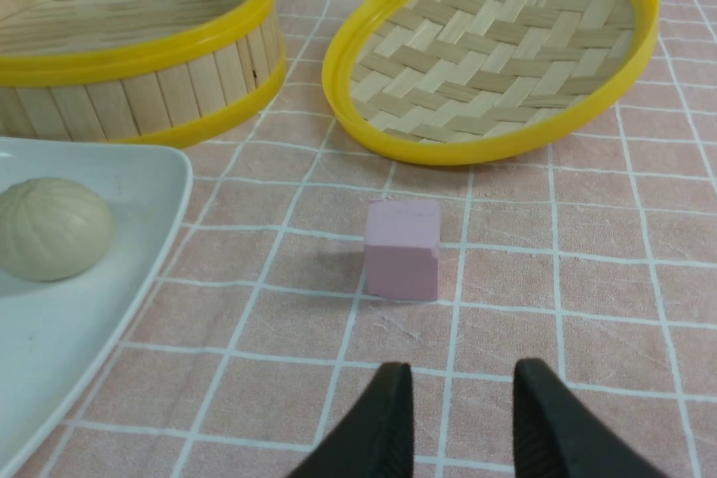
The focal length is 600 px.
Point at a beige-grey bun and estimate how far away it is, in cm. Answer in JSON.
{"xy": [52, 228], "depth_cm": 26.9}
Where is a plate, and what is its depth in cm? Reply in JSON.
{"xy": [153, 200], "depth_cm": 32.6}
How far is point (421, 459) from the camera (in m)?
0.23
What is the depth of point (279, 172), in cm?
36.3
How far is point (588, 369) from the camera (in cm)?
26.1
